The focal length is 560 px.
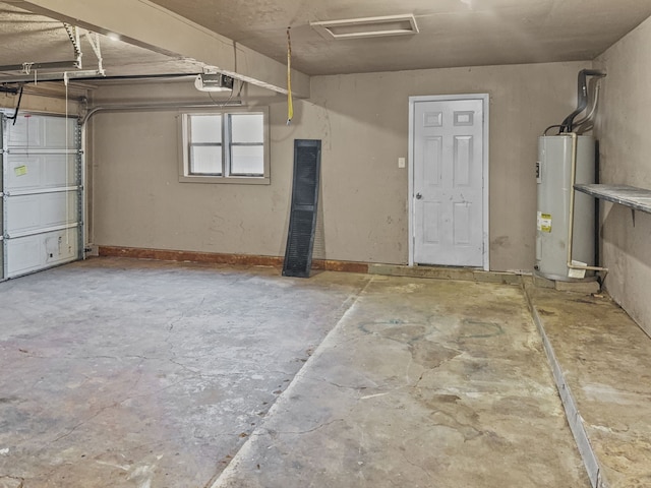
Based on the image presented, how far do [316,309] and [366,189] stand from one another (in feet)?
6.93

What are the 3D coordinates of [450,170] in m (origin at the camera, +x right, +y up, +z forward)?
(1.41, 0.84, 6.35)

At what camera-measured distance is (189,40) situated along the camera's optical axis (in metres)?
4.05

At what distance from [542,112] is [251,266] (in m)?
3.88

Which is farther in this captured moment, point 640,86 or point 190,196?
point 190,196

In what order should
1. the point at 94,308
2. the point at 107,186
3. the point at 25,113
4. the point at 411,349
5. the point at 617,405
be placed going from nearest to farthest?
the point at 617,405, the point at 411,349, the point at 94,308, the point at 25,113, the point at 107,186

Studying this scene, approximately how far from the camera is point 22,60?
509cm

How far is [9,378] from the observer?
3.49 m

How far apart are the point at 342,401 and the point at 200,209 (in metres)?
4.86

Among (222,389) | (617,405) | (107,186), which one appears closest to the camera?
(617,405)

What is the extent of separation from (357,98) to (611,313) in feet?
12.0

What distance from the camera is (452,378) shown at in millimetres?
3449

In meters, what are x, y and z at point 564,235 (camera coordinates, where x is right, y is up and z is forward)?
(2.29, 0.08, 5.38)

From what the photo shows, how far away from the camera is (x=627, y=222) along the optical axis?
4574mm

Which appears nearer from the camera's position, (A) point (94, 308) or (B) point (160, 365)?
(B) point (160, 365)

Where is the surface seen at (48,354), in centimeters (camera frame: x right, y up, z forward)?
(-194, -77, 393)

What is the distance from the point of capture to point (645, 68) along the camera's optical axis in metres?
4.11

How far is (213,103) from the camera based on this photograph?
7.14m

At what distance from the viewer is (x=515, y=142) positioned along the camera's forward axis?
6.11 metres

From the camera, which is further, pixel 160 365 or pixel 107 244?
pixel 107 244

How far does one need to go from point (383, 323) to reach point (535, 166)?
2771 mm

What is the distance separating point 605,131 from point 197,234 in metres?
4.98

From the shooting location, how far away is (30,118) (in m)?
6.61
